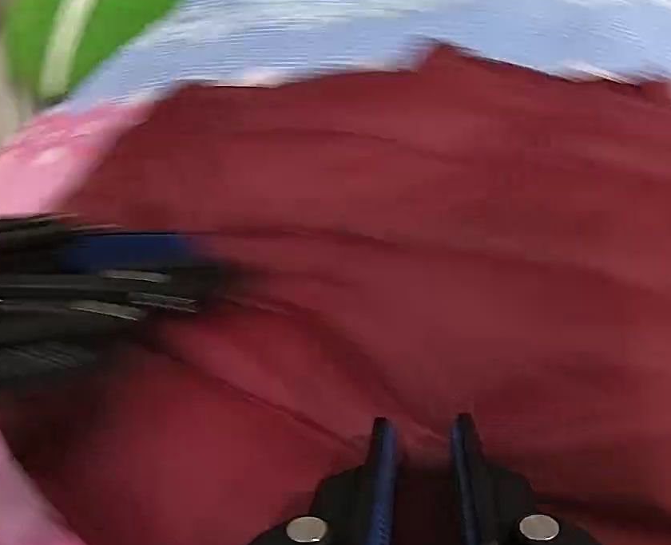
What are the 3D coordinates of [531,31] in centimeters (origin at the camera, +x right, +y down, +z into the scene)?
(16.5, -22.1, 37.9)

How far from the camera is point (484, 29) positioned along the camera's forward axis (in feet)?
1.335

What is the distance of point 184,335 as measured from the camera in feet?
0.506

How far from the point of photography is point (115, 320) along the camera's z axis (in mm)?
131

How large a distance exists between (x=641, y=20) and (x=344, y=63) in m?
0.285

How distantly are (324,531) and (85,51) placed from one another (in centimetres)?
78.2

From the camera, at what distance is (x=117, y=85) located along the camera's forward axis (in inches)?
24.28

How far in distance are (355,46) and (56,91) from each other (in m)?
0.506

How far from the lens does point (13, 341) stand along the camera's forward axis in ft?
0.394

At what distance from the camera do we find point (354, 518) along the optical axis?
8.0 centimetres

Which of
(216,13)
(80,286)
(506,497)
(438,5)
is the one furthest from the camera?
(216,13)

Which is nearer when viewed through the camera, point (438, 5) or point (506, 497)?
point (506, 497)

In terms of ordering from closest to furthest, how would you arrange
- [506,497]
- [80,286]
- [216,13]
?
1. [506,497]
2. [80,286]
3. [216,13]

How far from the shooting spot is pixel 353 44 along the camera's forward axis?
0.475 meters

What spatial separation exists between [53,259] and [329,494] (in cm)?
10.7

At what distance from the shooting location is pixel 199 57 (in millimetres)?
586

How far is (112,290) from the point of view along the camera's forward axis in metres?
0.131

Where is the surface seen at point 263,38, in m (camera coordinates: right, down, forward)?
(-0.097, -0.283, 0.550)

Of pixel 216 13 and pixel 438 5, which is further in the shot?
pixel 216 13

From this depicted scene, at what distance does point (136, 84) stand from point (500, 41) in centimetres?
47.2

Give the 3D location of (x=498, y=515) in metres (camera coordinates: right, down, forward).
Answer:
(0.027, 0.043, 0.075)

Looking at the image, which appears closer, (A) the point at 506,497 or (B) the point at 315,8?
(A) the point at 506,497

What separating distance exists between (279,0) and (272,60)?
0.140m
